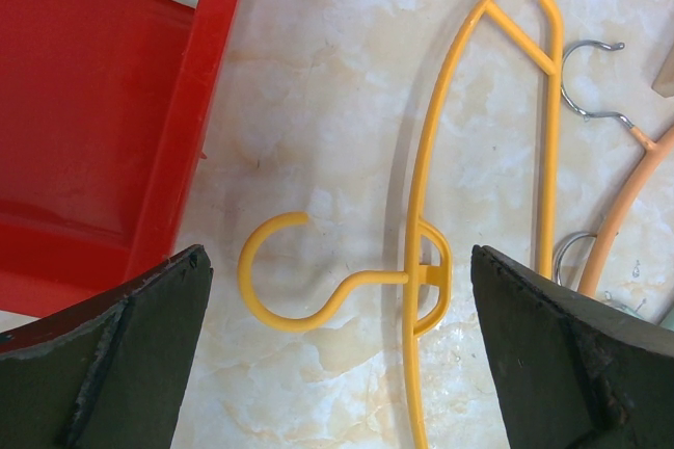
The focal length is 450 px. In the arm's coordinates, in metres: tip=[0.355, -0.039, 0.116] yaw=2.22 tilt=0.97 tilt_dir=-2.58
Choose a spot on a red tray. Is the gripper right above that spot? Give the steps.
Red tray: at (55, 64)
Where the gripper would land: (317, 251)
Gap right in the image ≈ -0.137 m
Gap up in the image ≈ 0.096 m
Image right, in the arm's axes = (cos(yaw), sin(yaw)) = (cos(2.22), sin(2.22)) = (-0.605, 0.797)
Image up, in the arm's axes = (-sin(yaw), cos(yaw)) = (-0.797, -0.605)
Move = gap right × image right + gap up × image up = -0.137 × (-0.605, 0.797) + 0.096 × (-0.797, -0.605) = (0.006, -0.167) m
New position = tip + move = (0.355, -0.039) + (0.006, -0.167) = (0.361, -0.206) m
Length of the move = √(0.006² + (-0.167)²) = 0.167 m
Lined up (within 0.02 m)? 0.167 ≥ 0.02, so no
